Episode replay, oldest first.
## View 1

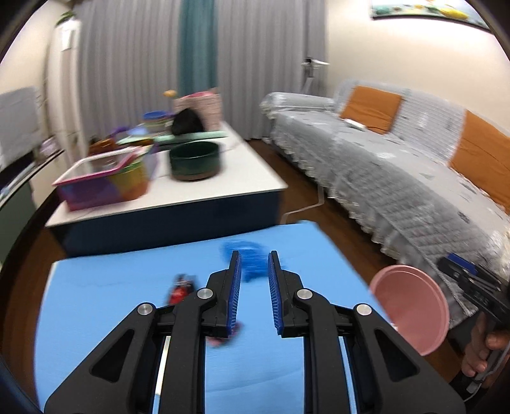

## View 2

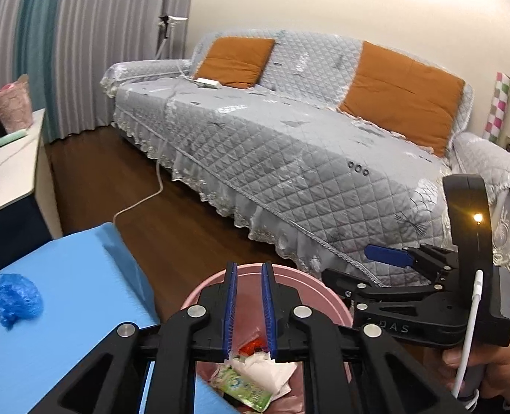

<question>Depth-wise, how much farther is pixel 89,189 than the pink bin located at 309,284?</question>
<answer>roughly 0.587 metres</answer>
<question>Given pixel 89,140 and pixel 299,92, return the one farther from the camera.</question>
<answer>pixel 89,140</answer>
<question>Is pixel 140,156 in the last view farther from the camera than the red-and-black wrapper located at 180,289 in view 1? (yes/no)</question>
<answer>yes</answer>
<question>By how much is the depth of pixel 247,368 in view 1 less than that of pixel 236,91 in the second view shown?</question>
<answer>0.862 metres</answer>
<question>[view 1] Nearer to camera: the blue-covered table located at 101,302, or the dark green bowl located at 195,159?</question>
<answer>the blue-covered table</answer>
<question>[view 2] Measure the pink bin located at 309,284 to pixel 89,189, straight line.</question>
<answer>roughly 1.121 metres</answer>
